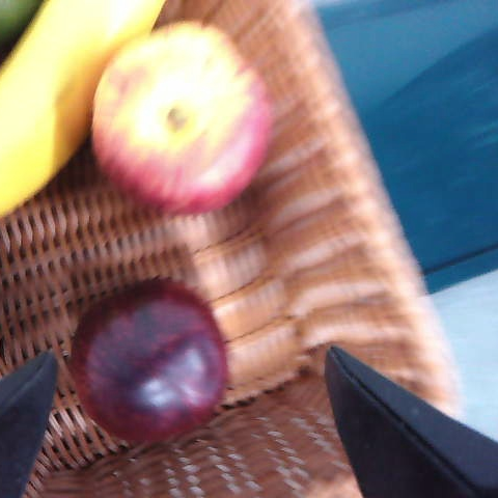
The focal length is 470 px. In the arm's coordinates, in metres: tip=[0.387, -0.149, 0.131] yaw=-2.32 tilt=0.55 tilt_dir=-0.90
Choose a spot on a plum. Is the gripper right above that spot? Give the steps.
Plum: pixel (149, 358)
Spot straight below the gripper: (186, 357)
Gap right in the picture ≈ -0.012 m
Gap up in the picture ≈ 0.000 m
Picture right, in the arm's axes = (cos(yaw), sin(yaw)) = (cos(-2.32), sin(-2.32)) = (-0.681, -0.732)
Picture up, in the arm's axes = (-sin(yaw), cos(yaw)) = (0.732, -0.681)
Move = gap right * picture right + gap up * picture up = -0.012 * (-0.681, -0.732) + 0.000 * (0.732, -0.681) = (0.008, 0.009) m
Target = tip + move = (0.387, -0.149) + (0.008, 0.009) = (0.395, -0.140) m
Length of the move = sqrt(0.008^2 + 0.009^2) = 0.012 m
Lined up (within 0.02 m)? 0.012 < 0.02, so yes
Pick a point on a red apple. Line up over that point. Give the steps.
Red apple: pixel (180, 115)
Spot straight below the gripper: (186, 357)
Gap right in the picture ≈ -0.003 m
Gap up in the picture ≈ 0.081 m
Picture right, in the arm's axes = (cos(yaw), sin(yaw)) = (cos(-2.32), sin(-2.32)) = (-0.681, -0.732)
Picture up, in the arm's axes = (-sin(yaw), cos(yaw)) = (0.732, -0.681)
Move = gap right * picture right + gap up * picture up = -0.003 * (-0.681, -0.732) + 0.081 * (0.732, -0.681) = (0.061, -0.053) m
Target = tip + move = (0.387, -0.149) + (0.061, -0.053) = (0.448, -0.202) m
Length of the move = sqrt(0.061^2 + (-0.053)^2) = 0.081 m
Already lined up (within 0.02 m)? 0.081 >= 0.02, so no
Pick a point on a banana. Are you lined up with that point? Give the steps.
Banana: pixel (9, 135)
Spot straight below the gripper: (186, 357)
Gap right in the picture ≈ -0.062 m
Gap up in the picture ≈ 0.077 m
Picture right, in the arm's axes = (cos(yaw), sin(yaw)) = (cos(-2.32), sin(-2.32)) = (-0.681, -0.732)
Picture up, in the arm's axes = (-sin(yaw), cos(yaw)) = (0.732, -0.681)
Move = gap right * picture right + gap up * picture up = -0.062 * (-0.681, -0.732) + 0.077 * (0.732, -0.681) = (0.099, -0.007) m
Target = tip + move = (0.387, -0.149) + (0.099, -0.007) = (0.486, -0.156) m
Length of the move = sqrt(0.099^2 + (-0.007)^2) = 0.099 m
Lined up (within 0.02 m)? 0.099 >= 0.02, so no
